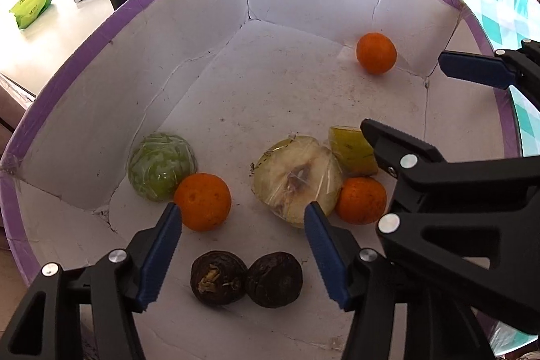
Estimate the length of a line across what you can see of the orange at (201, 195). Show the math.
True size: about 4.0 cm
Endpoints: (192, 174), (215, 227)
Size in the image = sqrt((215 - 192)^2 + (227 - 174)^2) = 58 px
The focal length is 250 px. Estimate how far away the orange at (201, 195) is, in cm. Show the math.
Depth = focal length * true size / size in the image = 250 * 4.0 / 58 = 17.2 cm
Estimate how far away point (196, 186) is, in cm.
16.4
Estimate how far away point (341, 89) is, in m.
0.23
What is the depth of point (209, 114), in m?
0.23
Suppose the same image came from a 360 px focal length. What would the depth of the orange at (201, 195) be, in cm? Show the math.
Depth = focal length * true size / size in the image = 360 * 4.0 / 58 = 24.8 cm
